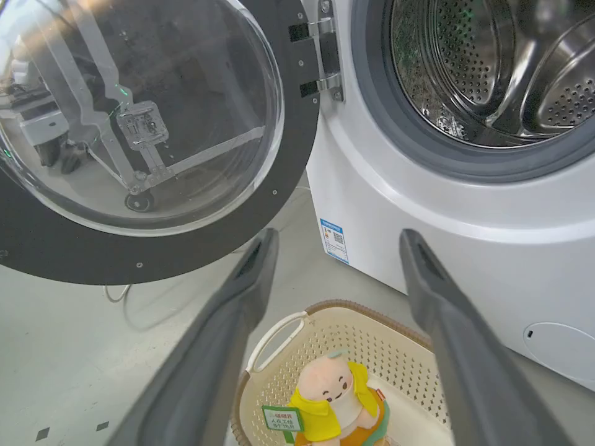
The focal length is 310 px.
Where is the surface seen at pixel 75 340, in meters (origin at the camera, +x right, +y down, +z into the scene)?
(-0.527, 0.280, 0.763)

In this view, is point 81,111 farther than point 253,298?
Yes

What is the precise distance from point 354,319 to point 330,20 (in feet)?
1.452

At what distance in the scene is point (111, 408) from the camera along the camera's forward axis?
1.951 ft

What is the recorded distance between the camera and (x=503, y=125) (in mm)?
637

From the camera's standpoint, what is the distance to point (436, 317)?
0.246 ft

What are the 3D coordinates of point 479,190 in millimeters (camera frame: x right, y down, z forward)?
(243, -44, 381)

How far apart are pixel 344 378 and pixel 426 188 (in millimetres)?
294

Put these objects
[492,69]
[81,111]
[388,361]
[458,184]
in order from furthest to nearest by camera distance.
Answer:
1. [492,69]
2. [388,361]
3. [458,184]
4. [81,111]

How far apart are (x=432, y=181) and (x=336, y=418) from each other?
34.6 cm

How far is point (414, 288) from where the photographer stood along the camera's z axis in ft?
0.280

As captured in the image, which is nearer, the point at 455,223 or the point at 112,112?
the point at 112,112

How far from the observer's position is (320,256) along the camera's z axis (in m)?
0.795

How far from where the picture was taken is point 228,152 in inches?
17.01

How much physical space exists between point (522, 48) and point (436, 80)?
176 mm

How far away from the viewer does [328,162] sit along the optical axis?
0.560 m

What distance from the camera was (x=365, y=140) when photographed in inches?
19.24

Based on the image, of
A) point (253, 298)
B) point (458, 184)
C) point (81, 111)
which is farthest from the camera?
point (458, 184)

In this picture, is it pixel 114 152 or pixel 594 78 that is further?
pixel 594 78

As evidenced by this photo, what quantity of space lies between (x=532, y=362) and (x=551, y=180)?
0.341 metres

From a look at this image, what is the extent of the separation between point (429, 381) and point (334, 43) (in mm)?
506

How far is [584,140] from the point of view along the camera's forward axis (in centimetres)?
26.8

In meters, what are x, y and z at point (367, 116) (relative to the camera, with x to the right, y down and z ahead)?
(0.109, -0.166, 0.461)
